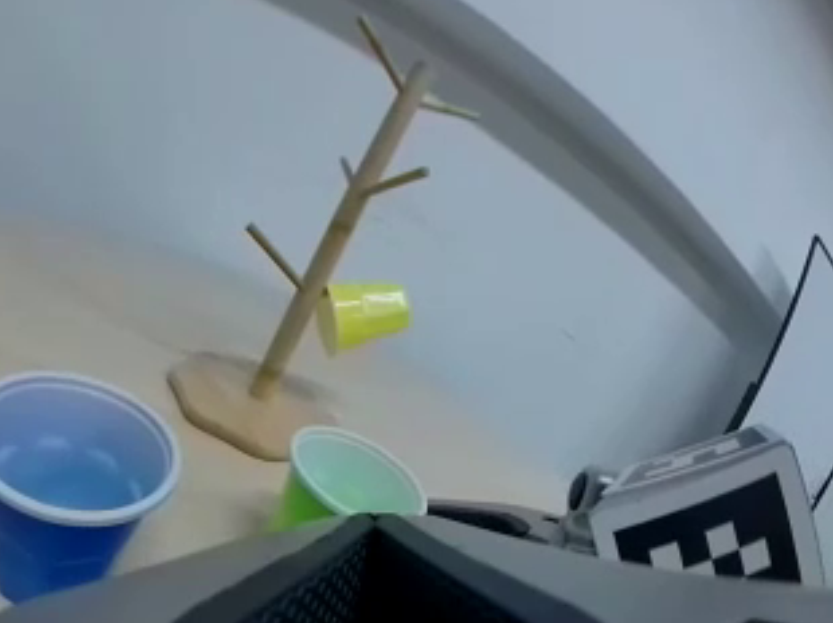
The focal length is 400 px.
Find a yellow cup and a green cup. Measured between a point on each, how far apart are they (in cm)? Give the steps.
Yellow cup: pixel (356, 315), depth: about 35.3 cm
Green cup: pixel (337, 476), depth: about 21.6 cm
Offset across the image: about 8.7 cm
Depth offset = 35.3 - 21.6 = 13.7 cm
Distance = sqrt(offset across the image^2 + depth offset^2) = sqrt(8.7^2 + 13.7^2) = 16.2 cm
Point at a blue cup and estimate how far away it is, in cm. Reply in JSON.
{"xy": [73, 463], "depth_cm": 13.8}
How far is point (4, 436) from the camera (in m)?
0.112
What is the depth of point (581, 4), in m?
0.776
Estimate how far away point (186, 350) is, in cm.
39.5
